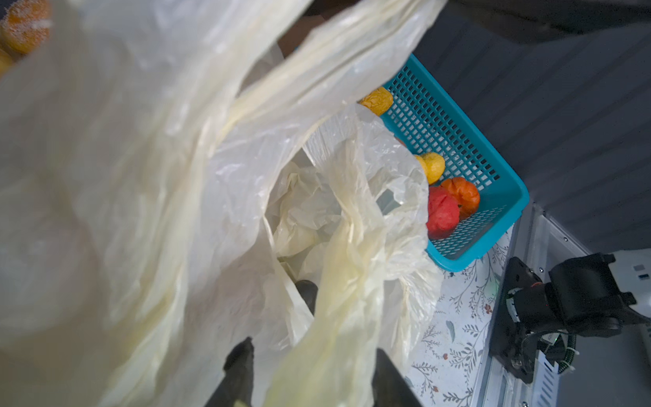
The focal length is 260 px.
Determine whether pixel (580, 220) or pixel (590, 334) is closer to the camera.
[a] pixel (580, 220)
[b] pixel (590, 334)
b
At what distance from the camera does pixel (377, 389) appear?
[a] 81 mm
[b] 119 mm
a
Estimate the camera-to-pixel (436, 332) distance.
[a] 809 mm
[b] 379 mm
b
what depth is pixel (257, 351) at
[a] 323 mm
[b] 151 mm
b
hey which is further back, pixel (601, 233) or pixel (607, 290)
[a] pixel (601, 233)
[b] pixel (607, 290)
a
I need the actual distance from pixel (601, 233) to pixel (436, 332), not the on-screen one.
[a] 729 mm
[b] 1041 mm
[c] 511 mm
c
